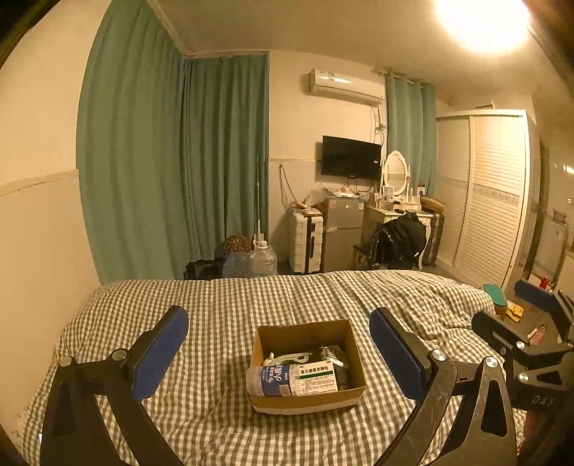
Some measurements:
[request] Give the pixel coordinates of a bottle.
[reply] (x=267, y=379)
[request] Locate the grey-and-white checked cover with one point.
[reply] (x=230, y=305)
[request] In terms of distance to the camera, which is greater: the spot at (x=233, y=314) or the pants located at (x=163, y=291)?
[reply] The camera can't see the pants from here.
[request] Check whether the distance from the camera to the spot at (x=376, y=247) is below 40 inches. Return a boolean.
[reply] false
